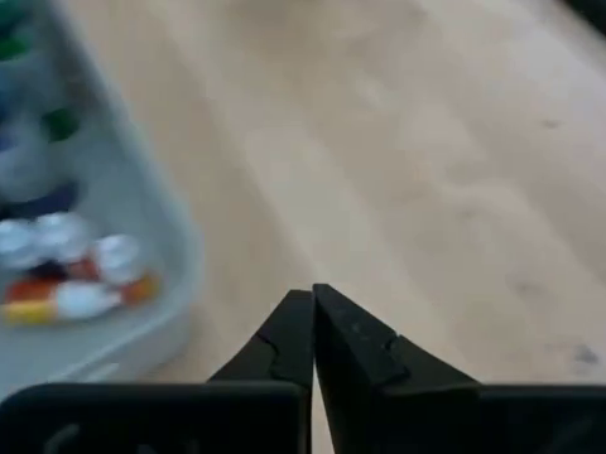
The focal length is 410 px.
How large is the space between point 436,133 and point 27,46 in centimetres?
23.4

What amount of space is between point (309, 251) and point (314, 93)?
113 mm

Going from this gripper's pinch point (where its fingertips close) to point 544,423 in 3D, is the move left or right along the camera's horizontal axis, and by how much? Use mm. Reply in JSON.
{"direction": "right", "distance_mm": 19}

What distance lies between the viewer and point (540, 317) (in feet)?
0.74

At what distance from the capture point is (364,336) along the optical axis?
7.5 centimetres

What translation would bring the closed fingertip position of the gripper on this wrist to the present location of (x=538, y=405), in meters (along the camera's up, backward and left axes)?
(0.004, 0.073, -0.018)

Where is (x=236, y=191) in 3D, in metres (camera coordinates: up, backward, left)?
(0.021, -0.233, 0.038)

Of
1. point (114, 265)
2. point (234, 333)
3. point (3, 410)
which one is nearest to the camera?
point (3, 410)

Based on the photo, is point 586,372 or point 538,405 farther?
point 586,372

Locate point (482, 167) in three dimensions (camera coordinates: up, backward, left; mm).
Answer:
(38, -264, -112)

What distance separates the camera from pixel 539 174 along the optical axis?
0.27 meters

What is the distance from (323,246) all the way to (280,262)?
0.03m

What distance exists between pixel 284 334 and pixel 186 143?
0.19 metres

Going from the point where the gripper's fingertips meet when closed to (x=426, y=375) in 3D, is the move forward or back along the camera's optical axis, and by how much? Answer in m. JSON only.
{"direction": "back", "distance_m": 0.048}

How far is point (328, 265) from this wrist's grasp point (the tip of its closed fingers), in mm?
112

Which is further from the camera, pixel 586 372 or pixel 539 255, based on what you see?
pixel 539 255

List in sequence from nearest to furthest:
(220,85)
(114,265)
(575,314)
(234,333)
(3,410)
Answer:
(3,410), (114,265), (234,333), (575,314), (220,85)

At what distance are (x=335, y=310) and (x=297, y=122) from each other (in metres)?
0.19

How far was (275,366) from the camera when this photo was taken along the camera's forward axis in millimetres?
63

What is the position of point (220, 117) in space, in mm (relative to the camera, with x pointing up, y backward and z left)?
(69, -253, 52)

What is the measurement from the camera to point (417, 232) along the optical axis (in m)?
0.24

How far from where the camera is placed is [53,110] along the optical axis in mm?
211

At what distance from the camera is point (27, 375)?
0.578ft

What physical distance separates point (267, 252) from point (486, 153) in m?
0.16

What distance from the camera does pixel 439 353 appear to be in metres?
0.21

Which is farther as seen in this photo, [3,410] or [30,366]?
[30,366]

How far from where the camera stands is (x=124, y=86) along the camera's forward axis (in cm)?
25.4
